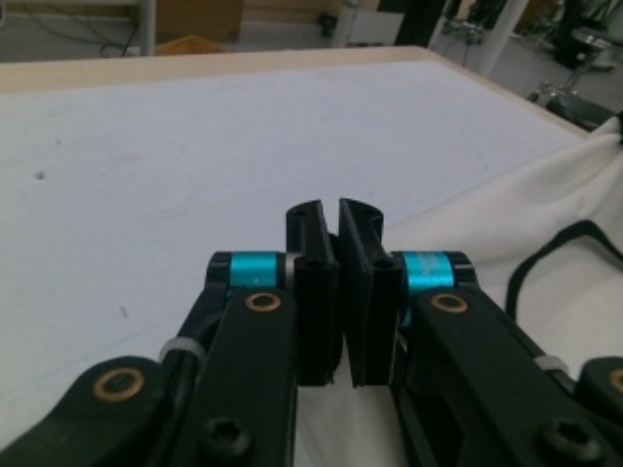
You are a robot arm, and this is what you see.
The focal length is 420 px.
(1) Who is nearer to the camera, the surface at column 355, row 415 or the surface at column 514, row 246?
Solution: The surface at column 355, row 415.
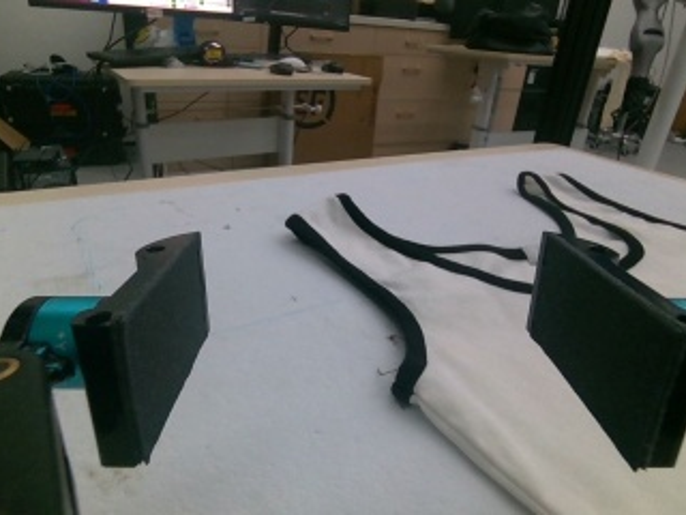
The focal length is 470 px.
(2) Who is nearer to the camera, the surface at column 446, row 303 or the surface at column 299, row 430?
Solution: The surface at column 299, row 430.
